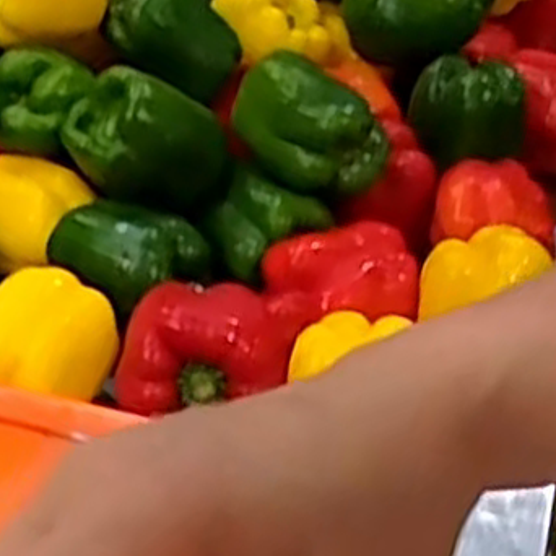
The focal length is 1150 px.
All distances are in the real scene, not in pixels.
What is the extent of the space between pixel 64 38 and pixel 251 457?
66.3 cm

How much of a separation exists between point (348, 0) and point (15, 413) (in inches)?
19.17

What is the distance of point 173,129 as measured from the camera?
77.2cm

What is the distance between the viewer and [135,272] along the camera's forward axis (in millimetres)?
748

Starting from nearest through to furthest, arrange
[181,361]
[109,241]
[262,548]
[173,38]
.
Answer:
[262,548], [181,361], [109,241], [173,38]

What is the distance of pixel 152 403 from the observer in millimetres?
681

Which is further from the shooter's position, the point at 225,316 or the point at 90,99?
the point at 90,99

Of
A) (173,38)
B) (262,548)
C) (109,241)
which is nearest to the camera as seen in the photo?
(262,548)

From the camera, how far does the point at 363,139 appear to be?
770 millimetres

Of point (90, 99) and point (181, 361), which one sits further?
point (90, 99)

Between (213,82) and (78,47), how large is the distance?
0.330ft

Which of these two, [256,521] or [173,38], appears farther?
[173,38]

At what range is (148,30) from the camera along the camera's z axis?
0.833 meters

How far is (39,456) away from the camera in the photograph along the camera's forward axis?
0.567 metres

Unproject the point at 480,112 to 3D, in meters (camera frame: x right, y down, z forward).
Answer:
(0.153, -0.124, 0.871)

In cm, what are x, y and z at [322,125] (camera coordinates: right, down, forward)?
(3.0, -10.0, 76.4)

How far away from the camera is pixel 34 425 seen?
0.577 m

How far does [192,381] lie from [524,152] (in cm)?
37.8

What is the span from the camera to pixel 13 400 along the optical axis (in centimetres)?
58.8

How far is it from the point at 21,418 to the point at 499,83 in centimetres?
45.4

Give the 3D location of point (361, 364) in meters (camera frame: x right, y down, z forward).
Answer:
(0.018, 0.019, 0.252)

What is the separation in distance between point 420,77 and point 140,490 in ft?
2.399

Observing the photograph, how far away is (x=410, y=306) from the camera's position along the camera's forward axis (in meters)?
0.754
